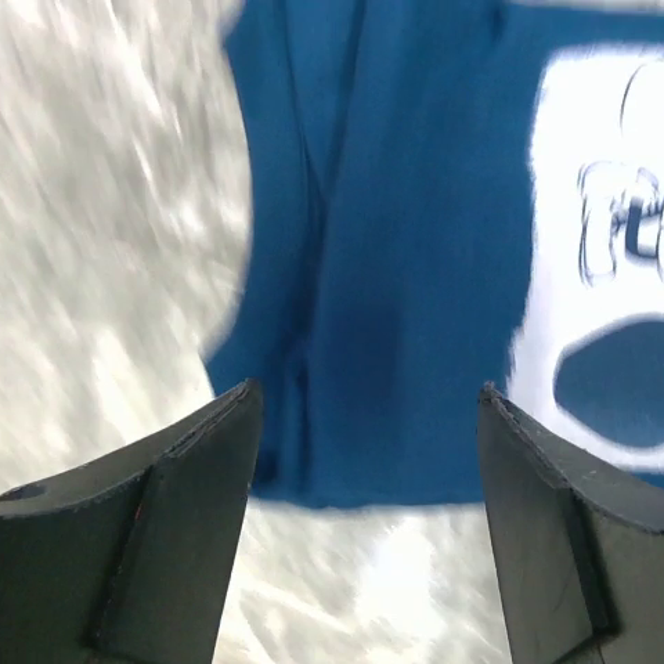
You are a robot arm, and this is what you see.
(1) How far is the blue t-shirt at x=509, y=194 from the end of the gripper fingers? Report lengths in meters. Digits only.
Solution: 0.115
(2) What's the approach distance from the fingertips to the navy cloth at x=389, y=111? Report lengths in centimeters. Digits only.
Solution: 12.5
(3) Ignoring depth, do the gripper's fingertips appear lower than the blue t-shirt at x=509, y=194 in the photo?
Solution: Yes
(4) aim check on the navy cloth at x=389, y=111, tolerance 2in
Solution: Yes
